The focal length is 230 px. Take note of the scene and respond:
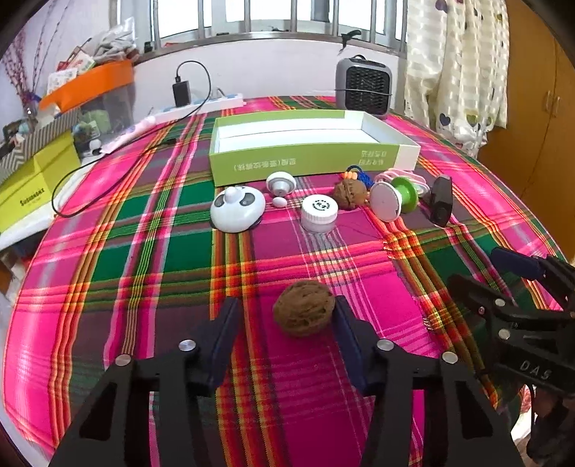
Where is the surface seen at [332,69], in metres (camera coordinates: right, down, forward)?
(0.147, -0.538, 0.590)

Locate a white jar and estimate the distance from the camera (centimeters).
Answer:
(318, 214), 15.6 centimeters

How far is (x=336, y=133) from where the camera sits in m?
0.33

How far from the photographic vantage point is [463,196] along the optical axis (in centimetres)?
22.1

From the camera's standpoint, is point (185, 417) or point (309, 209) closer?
point (185, 417)

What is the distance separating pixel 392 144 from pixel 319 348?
218 millimetres

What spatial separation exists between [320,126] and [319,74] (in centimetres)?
43.7

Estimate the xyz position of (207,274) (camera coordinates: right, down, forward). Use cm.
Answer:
(-5.3, 2.7, 14.2)

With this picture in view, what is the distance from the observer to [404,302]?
4.91 inches

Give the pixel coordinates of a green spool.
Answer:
(394, 198)

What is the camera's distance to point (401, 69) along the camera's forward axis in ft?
1.93

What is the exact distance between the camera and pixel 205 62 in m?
0.50

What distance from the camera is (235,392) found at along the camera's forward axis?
89mm

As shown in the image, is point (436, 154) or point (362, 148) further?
point (436, 154)

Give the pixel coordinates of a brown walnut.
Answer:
(304, 313)

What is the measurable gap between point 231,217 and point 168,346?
99 mm

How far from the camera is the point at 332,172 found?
0.761ft

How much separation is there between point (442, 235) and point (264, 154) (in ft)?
0.58

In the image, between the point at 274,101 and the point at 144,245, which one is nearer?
the point at 144,245

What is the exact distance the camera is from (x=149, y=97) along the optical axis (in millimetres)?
515

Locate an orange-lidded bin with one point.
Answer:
(90, 82)
